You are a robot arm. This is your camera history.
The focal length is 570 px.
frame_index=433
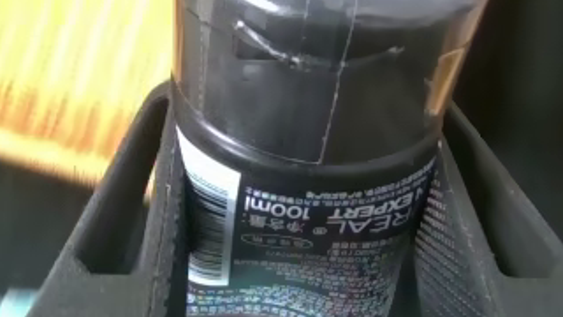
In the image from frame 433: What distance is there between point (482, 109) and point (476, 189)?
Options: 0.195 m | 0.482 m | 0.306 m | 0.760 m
0.195 m
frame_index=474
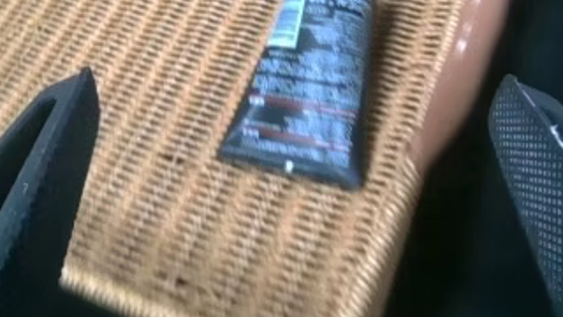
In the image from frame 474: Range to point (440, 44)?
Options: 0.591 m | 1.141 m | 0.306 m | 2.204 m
0.306 m
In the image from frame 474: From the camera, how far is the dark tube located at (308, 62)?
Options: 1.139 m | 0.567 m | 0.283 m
0.283 m
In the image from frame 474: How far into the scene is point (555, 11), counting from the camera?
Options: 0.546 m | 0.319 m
0.319 m
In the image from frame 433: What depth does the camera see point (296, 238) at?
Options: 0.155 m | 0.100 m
0.100 m
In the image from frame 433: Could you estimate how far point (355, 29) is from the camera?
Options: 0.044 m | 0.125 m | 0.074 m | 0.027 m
0.074 m
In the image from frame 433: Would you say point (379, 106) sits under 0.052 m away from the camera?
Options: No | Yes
No
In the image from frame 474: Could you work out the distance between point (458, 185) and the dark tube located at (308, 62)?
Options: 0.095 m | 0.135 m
0.095 m
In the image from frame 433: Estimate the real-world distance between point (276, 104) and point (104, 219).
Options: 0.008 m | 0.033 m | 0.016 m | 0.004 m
0.033 m
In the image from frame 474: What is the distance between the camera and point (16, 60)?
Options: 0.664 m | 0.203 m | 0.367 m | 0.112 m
0.367 m
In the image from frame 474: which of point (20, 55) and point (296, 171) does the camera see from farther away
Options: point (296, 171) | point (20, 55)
point (20, 55)
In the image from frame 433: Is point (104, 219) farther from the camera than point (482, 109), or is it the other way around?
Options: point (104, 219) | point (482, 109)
point (482, 109)
